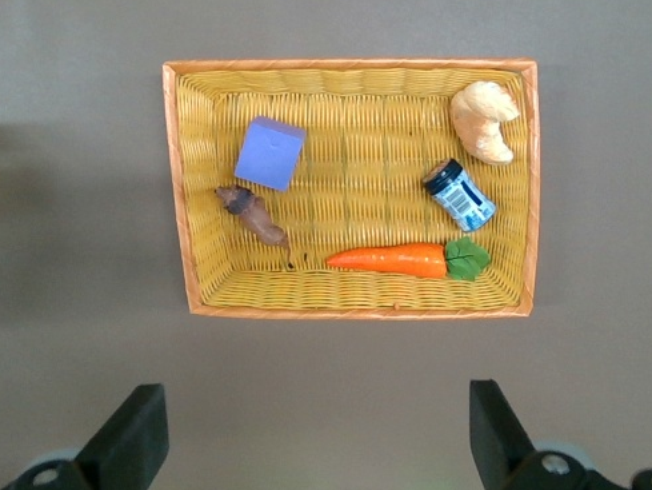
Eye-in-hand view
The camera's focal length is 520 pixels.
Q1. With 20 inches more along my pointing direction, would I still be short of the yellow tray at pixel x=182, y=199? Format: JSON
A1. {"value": false}

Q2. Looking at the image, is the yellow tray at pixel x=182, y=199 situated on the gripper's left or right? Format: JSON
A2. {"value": "left"}

